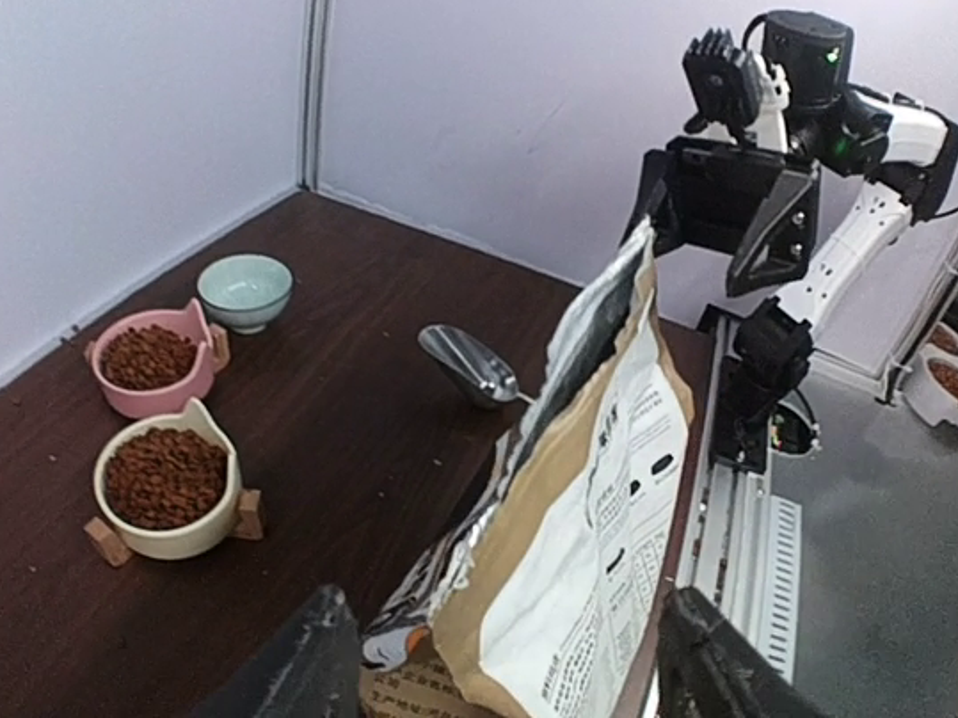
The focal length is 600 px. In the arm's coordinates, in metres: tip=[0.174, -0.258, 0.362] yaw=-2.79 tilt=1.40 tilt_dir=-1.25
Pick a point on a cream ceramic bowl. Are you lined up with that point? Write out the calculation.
Cream ceramic bowl: pixel (185, 541)
Where the gripper would land, going straight down: below the image
Gap right in the image ≈ -0.197 m
Gap up in the image ≈ 0.175 m
Image right, in the arm's axes = (cos(yaw), sin(yaw)) = (cos(-2.79), sin(-2.79)) = (-0.939, -0.344)
Image up, in the arm's axes = (-sin(yaw), cos(yaw)) = (0.344, -0.939)
Move = gap right × image right + gap up × image up = -0.197 × (-0.939, -0.344) + 0.175 × (0.344, -0.939) = (0.245, -0.097) m
Target = tip + move = (0.174, -0.258) + (0.245, -0.097) = (0.419, -0.355) m
Length of the move = √(0.245² + (-0.097)²) = 0.264 m
Lined up (within 0.02 m)? 0.264 ≥ 0.02, so no
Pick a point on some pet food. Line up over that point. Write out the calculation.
Pet food: pixel (164, 478)
Where the gripper would land, going straight down: below the image
Gap right in the image ≈ -0.227 m
Gap up in the image ≈ 0.214 m
Image right, in the arm's axes = (cos(yaw), sin(yaw)) = (cos(-2.79), sin(-2.79)) = (-0.939, -0.344)
Image up, in the arm's axes = (-sin(yaw), cos(yaw)) = (0.344, -0.939)
Move = gap right × image right + gap up × image up = -0.227 × (-0.939, -0.344) + 0.214 × (0.344, -0.939) = (0.287, -0.123) m
Target = tip + move = (0.174, -0.258) + (0.287, -0.123) = (0.461, -0.381) m
Length of the move = √(0.287² + (-0.123)²) = 0.312 m
Lined up before moving (within 0.02 m)? 0.312 ≥ 0.02, so no
